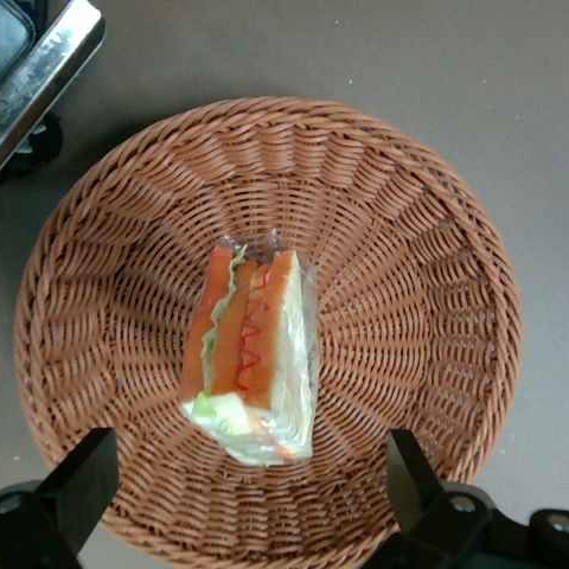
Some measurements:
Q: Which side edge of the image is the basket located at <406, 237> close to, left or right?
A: right
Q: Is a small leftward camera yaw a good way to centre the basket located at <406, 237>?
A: no
